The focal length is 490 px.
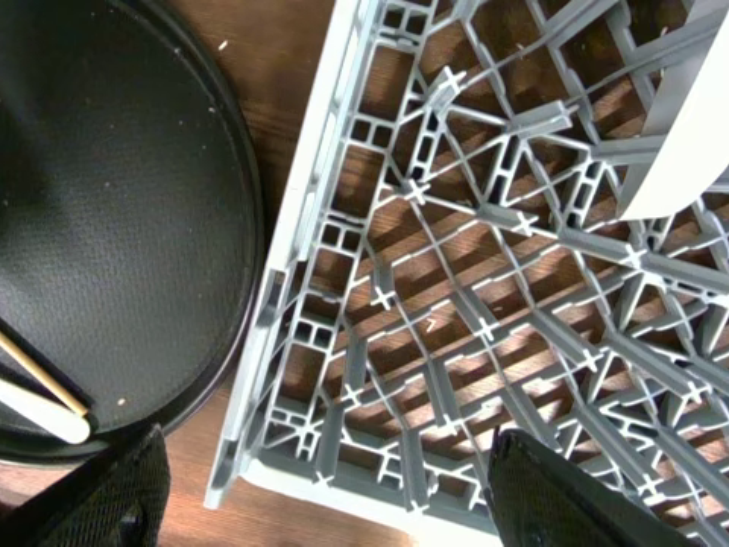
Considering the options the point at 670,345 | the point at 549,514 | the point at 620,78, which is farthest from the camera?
the point at 670,345

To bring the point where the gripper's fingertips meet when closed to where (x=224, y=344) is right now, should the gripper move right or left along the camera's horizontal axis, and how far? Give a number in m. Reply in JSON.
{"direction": "left", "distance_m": 0.093}

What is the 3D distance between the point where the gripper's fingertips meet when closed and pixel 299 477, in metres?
0.265

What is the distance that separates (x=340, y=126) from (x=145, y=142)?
0.479 ft

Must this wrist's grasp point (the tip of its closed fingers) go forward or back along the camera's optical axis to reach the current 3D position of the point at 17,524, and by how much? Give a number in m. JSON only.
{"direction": "back", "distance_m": 0.040}

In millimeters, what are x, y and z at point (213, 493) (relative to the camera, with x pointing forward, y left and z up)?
(259, 81, -118)

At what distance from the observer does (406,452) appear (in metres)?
0.318

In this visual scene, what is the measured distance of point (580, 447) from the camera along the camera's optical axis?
34.6cm

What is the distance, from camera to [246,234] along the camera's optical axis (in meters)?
0.331

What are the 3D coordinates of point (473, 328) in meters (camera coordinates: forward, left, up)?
(0.256, -0.055, -0.028)

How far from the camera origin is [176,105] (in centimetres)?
31.6

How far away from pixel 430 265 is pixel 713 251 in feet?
0.558

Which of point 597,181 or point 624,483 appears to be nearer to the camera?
point 597,181

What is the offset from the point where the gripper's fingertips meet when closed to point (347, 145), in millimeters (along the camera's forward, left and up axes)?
(213, 4, 115)

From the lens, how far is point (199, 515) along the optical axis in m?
0.380

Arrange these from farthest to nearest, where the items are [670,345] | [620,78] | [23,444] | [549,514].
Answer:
1. [23,444]
2. [670,345]
3. [620,78]
4. [549,514]

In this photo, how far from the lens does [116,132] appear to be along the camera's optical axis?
1.051 feet

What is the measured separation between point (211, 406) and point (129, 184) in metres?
0.171

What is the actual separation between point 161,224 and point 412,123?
18.1 centimetres

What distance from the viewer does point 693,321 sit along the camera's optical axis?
0.328 metres

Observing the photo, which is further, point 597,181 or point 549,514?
point 597,181

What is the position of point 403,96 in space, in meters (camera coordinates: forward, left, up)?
(0.307, -0.023, 0.110)

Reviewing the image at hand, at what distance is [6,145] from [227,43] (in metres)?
0.171

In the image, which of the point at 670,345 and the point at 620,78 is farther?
the point at 670,345

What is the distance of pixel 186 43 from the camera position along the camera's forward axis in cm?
30.3

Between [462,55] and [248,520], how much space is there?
0.367m

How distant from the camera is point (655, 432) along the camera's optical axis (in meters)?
0.339
